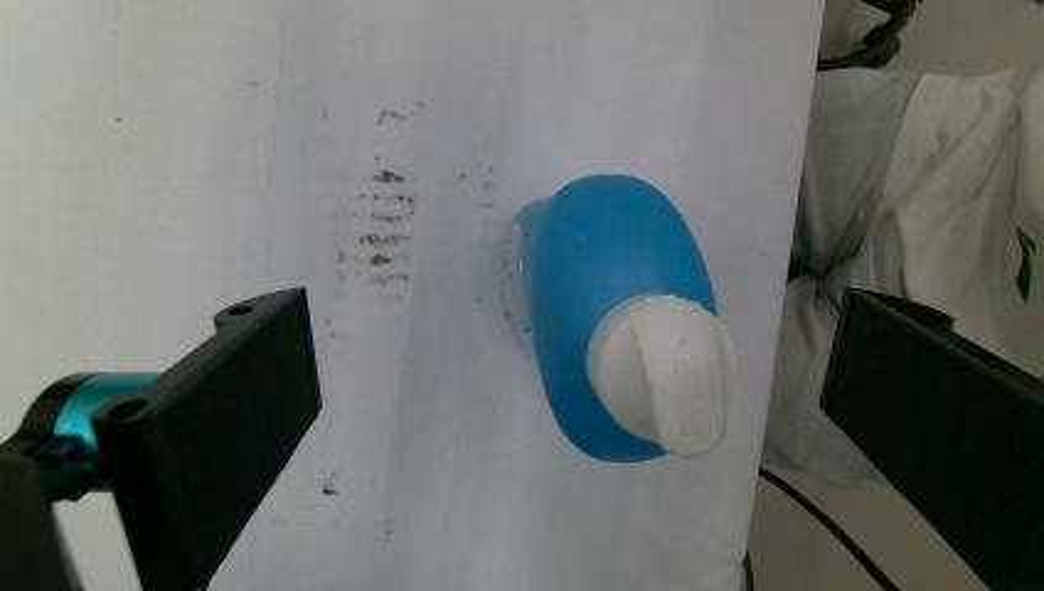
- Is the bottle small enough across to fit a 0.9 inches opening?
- no
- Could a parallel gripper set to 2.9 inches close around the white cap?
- yes
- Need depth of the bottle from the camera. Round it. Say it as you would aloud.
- five inches
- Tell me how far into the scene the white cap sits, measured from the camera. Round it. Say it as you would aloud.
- four inches
